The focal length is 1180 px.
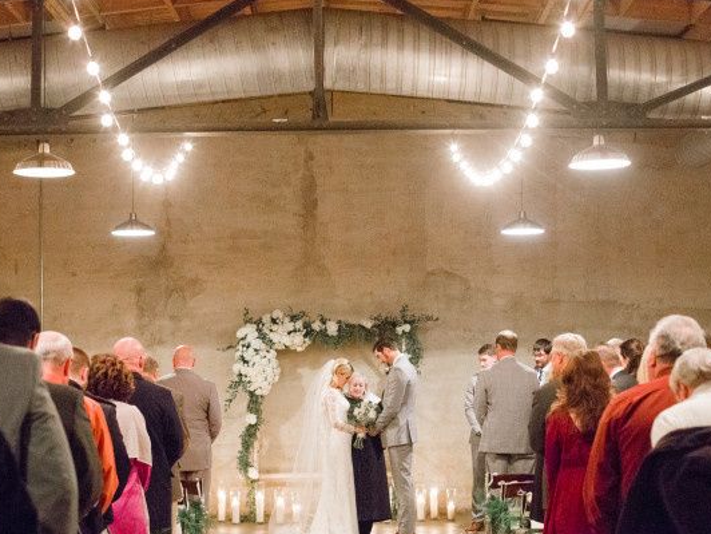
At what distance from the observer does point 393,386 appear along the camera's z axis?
9648 millimetres

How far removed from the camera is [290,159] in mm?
12616

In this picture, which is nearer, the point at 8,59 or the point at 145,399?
the point at 145,399

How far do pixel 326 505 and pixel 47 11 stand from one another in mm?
4756

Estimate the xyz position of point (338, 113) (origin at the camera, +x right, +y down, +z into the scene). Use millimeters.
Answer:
(-178, -1634, 12537)

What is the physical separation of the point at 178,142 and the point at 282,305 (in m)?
2.09

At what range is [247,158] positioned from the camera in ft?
41.4

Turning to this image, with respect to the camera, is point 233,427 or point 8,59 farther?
point 233,427

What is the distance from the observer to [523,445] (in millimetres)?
9125

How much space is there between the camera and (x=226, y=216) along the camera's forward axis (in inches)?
494

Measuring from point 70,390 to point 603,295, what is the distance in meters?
9.51

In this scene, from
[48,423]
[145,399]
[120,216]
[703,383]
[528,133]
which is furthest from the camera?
[120,216]

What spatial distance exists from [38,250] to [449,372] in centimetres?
456

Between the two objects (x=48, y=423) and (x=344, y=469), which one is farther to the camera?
(x=344, y=469)

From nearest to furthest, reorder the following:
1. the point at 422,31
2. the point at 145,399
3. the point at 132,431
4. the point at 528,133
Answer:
the point at 132,431 < the point at 145,399 < the point at 528,133 < the point at 422,31

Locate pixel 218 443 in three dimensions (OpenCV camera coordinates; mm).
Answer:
(-1426, 1837, 12225)

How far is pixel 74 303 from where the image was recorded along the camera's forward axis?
40.9 ft

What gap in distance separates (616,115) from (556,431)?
3355 mm

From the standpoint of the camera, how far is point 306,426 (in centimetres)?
1026

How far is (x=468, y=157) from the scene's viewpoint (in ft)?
41.6

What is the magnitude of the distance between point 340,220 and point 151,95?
273 centimetres

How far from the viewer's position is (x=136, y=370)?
6.63 m

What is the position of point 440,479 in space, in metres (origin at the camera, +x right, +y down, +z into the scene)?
(0.88, 2.22, 12.29)
